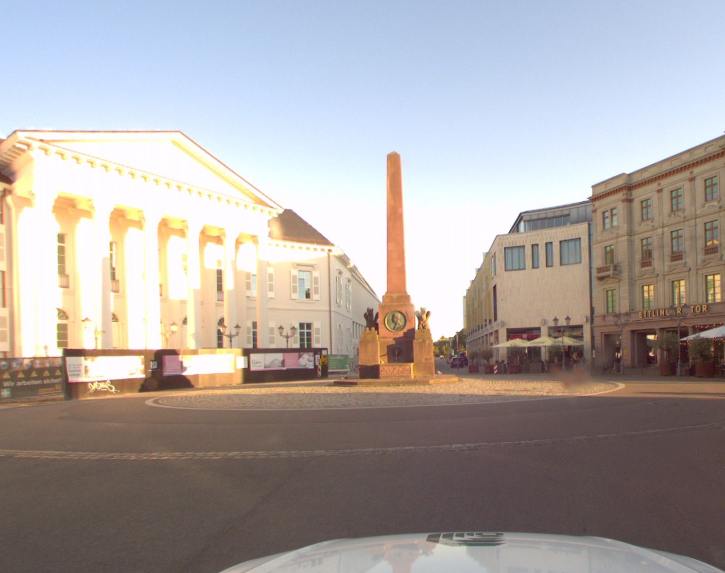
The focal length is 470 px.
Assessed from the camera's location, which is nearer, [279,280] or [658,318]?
[658,318]

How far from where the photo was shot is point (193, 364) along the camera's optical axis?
1325 inches

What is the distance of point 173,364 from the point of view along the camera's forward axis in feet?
107

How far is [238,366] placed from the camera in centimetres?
3592

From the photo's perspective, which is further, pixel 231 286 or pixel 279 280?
pixel 279 280

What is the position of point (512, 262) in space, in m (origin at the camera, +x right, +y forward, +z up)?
(16.02, 48.69, 2.64)

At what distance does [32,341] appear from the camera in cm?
3531

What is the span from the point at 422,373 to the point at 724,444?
16.4 m

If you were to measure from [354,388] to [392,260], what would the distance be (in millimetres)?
7162

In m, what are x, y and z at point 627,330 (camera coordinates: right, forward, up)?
(23.17, 37.51, -3.53)

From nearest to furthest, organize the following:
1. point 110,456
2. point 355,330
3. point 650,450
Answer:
point 650,450, point 110,456, point 355,330

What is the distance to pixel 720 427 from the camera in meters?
7.80

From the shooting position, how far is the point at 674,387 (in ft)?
53.9

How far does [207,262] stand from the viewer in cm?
4468

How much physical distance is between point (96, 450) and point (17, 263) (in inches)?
1238

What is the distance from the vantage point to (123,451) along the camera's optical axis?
8925 millimetres

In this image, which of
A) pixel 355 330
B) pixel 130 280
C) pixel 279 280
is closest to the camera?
pixel 130 280

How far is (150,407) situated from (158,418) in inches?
173

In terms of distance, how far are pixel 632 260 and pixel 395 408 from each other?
34.9 m

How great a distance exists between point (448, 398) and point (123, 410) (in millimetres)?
10927

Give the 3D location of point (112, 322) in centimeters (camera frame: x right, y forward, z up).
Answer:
(-1776, 3913, -297)

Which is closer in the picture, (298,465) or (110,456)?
(298,465)

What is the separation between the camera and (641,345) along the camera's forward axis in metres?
37.2
